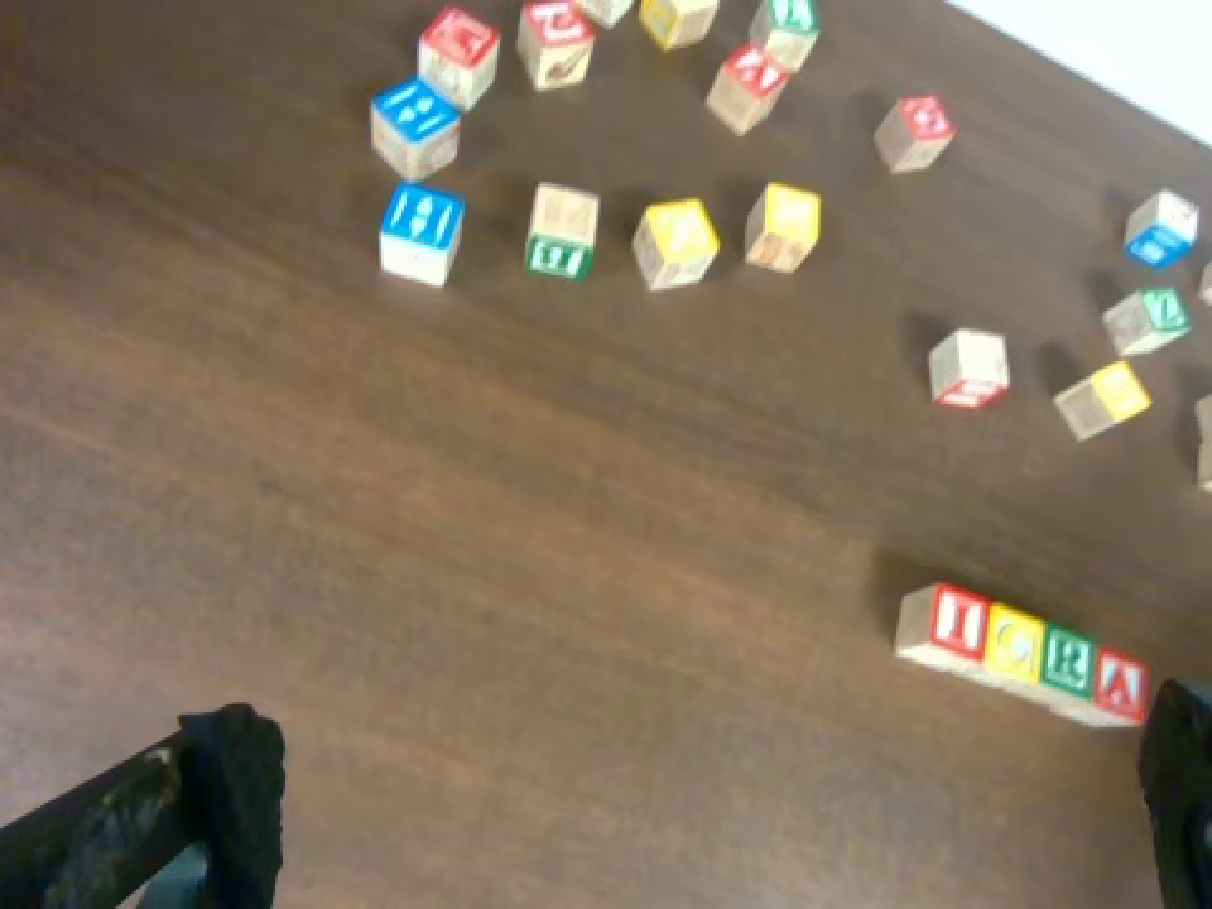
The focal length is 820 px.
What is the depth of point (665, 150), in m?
0.463
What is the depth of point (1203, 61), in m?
0.577
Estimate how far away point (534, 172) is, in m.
0.430
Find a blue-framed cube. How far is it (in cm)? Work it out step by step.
Pixel: (1160, 228)
Endpoints: (1146, 260), (1178, 194)
Apparent size = √((1178 − 1146)² + (260 − 194)²) = 73 px
True size ≈ 4.6 cm
Distance = focal length × true size ÷ apparent size = 820 × 4.6 ÷ 73 = 51.7 cm
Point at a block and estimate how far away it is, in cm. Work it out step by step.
Pixel: (415, 114)
Endpoints: (377, 148), (457, 108)
Apparent size = √((457 − 377)² + (148 − 108)²) = 89 px
True size ≈ 4.3 cm
Distance = focal length × true size ÷ apparent size = 820 × 4.3 ÷ 89 = 39.6 cm
